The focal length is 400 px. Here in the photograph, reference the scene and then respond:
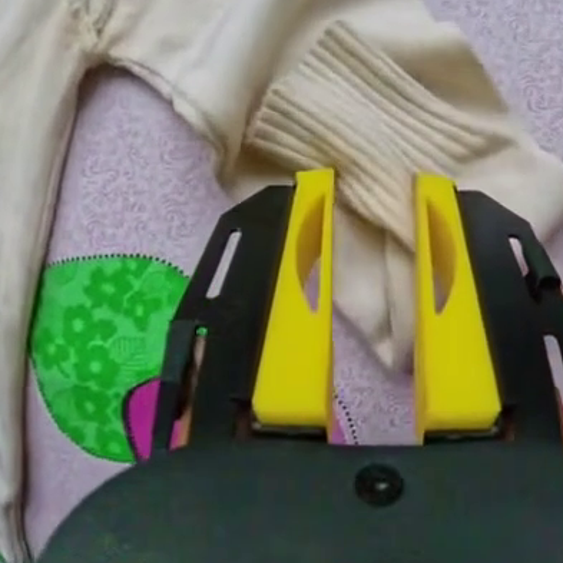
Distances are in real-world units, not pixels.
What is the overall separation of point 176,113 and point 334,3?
90 mm

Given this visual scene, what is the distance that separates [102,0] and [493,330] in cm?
21.9

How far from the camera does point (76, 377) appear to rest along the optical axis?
0.21m

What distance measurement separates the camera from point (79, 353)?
0.692 ft

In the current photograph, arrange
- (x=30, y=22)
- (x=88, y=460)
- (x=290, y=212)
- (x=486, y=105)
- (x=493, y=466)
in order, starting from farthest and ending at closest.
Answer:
(x=88, y=460) > (x=30, y=22) > (x=486, y=105) > (x=290, y=212) > (x=493, y=466)

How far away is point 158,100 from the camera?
180 mm

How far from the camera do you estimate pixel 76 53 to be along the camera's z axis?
0.571 feet

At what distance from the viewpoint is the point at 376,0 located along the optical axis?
142 mm

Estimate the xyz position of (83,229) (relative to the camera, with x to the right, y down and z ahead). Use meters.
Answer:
(-0.103, -0.021, 0.200)

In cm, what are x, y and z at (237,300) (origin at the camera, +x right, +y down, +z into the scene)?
(-0.9, 0.4, 8.5)

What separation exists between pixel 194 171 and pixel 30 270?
107 millimetres

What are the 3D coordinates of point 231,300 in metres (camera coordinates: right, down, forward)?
(-0.010, 0.004, 0.085)

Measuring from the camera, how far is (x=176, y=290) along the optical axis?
0.20m

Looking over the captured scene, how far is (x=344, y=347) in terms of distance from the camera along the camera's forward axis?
0.19m

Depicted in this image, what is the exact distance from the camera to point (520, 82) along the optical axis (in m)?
0.15

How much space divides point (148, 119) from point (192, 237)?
0.199ft

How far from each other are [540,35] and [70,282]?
0.27m

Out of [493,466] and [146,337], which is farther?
[146,337]

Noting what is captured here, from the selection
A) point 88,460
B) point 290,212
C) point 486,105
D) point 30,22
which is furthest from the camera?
point 88,460

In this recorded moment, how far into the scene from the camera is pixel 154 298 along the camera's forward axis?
0.20 m

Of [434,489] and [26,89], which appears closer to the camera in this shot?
[434,489]
